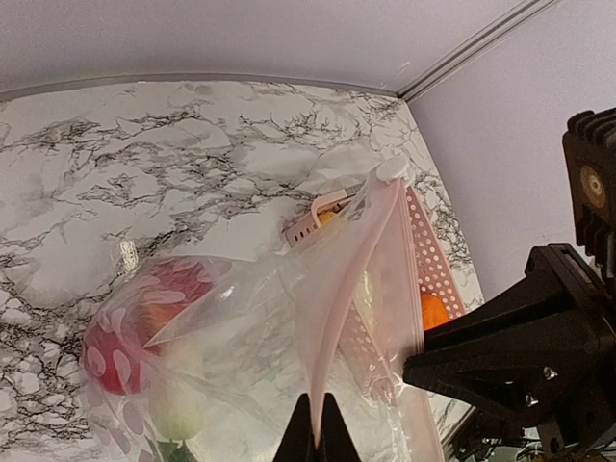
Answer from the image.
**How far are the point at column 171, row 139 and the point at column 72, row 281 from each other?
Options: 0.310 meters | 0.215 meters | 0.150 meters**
0.215 meters

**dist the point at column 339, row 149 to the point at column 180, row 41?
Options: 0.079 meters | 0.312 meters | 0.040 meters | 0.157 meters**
0.312 meters

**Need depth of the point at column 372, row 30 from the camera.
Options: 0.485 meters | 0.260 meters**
0.485 meters

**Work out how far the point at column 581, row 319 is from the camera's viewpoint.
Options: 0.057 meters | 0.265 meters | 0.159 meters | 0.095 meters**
0.095 meters

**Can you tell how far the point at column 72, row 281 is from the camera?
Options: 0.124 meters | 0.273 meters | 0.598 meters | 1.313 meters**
0.273 meters

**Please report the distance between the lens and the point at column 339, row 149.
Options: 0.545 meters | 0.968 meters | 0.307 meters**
0.545 meters

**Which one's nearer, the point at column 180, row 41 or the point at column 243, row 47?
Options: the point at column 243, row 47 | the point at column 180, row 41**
the point at column 180, row 41

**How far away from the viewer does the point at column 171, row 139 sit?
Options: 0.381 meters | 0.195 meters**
0.381 meters

